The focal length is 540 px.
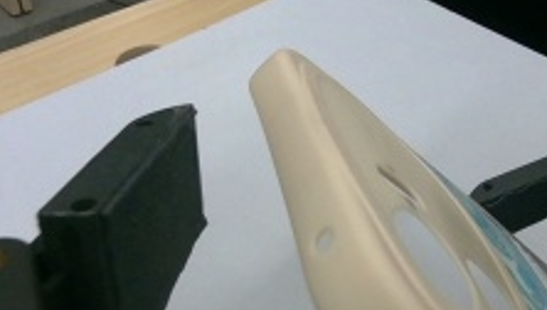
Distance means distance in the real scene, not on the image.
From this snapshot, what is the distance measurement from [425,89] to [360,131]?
1.058 ft

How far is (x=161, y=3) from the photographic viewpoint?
1.718ft

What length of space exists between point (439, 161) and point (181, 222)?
0.29 m

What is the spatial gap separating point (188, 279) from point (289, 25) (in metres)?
0.26

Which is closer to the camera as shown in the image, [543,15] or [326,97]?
[326,97]

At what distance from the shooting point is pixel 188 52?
1.422ft

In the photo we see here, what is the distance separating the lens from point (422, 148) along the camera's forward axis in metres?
0.36

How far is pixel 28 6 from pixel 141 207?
5.903 ft

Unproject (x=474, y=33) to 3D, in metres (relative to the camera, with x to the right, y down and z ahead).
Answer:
(0.186, -0.112, 0.468)

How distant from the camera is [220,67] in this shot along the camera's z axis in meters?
0.42

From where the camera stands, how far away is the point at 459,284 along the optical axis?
85 mm

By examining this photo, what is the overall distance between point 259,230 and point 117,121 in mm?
131

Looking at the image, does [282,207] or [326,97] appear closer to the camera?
[326,97]

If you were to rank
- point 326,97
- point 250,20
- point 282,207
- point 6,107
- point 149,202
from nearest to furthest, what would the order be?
point 149,202, point 326,97, point 282,207, point 6,107, point 250,20

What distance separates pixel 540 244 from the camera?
31.2cm

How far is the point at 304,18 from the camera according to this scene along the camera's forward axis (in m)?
0.48

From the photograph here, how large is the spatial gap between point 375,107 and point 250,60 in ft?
0.36

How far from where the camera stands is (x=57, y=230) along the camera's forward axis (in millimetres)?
72

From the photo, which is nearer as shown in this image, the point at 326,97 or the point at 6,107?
the point at 326,97

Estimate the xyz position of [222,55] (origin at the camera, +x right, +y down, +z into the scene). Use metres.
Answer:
(-0.039, -0.081, 0.432)

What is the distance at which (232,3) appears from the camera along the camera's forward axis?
20.87 inches

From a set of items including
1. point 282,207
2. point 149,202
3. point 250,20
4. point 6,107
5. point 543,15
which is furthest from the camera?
point 543,15

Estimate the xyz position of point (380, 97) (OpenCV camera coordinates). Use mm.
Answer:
(83, -44, 402)
